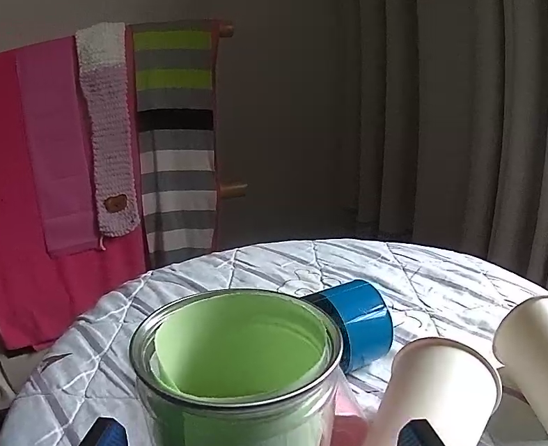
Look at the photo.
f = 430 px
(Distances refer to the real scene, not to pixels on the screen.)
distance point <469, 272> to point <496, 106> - 58.3 cm
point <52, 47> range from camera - 93.5 cm
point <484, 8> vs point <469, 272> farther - Point <484, 8>
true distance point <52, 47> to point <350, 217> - 109.0 cm
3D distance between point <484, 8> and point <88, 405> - 103.6 cm
